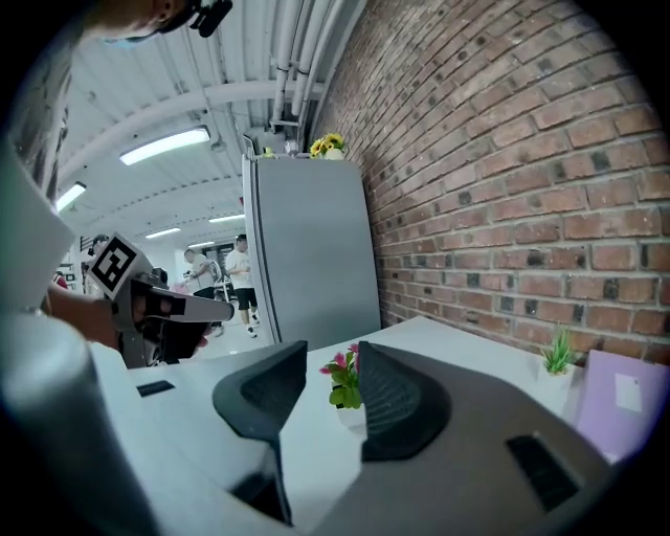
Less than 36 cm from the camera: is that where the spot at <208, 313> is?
Yes
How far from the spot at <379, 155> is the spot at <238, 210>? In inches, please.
I get 165.9 in.
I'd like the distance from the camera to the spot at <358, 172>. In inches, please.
28.8 in from the camera.
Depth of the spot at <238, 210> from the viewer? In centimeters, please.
The spot at <238, 210> sits about 369.5 cm away.
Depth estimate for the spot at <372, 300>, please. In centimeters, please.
Maybe 75.4 cm.
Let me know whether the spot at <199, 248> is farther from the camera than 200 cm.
Yes
